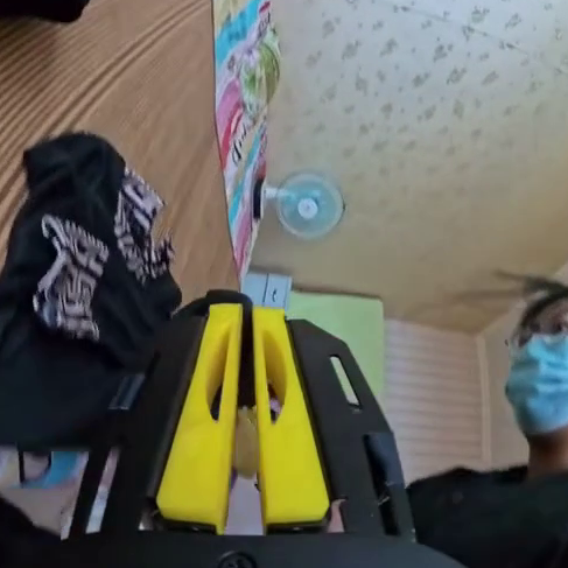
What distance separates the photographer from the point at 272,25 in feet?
3.749

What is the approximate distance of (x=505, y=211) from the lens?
189.5cm

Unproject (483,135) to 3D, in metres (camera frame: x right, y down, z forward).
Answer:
(1.059, -0.791, 1.487)

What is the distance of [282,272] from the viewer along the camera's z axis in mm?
2728

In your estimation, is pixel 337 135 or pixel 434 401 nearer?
pixel 337 135

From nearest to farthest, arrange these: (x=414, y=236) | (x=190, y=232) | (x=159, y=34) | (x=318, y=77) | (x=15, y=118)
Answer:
(x=15, y=118) → (x=159, y=34) → (x=190, y=232) → (x=318, y=77) → (x=414, y=236)

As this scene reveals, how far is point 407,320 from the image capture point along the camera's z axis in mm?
3222

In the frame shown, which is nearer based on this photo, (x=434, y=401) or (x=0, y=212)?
(x=0, y=212)

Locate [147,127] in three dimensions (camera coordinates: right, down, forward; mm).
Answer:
(-204, -245, 451)

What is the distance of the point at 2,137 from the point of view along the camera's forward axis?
0.191 metres

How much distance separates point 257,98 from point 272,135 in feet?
1.791

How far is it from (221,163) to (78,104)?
0.675 m

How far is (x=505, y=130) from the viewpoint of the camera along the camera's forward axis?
1.428 meters

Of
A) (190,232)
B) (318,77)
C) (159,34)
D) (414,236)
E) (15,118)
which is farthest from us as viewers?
(414,236)

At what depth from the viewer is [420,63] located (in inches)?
48.90

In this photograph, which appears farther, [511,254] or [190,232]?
[511,254]

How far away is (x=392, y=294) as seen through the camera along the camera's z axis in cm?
284.6

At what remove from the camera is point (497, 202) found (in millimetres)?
1843

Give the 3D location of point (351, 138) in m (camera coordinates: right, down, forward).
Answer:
(0.363, -0.766, 1.641)

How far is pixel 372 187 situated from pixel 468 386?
2377 mm

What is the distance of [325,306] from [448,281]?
1.065m

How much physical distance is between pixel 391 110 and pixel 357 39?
39.5 centimetres

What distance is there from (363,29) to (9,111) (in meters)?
1.450
